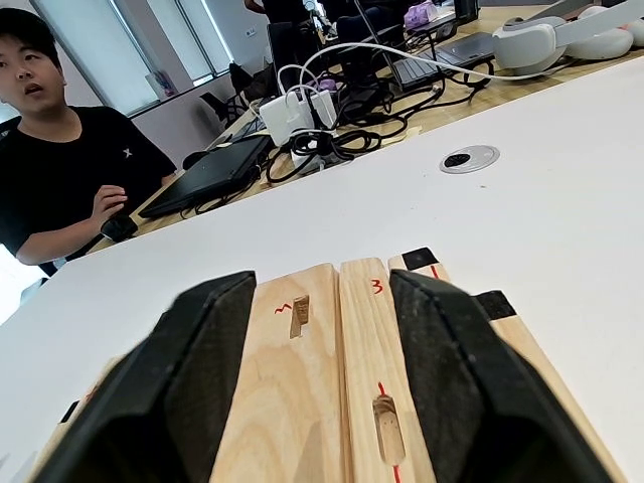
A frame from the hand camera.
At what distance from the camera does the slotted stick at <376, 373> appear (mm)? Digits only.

143

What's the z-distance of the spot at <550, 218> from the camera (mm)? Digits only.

220

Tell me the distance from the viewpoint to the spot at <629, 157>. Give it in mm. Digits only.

237

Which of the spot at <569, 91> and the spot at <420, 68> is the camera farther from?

spot at <420, 68>

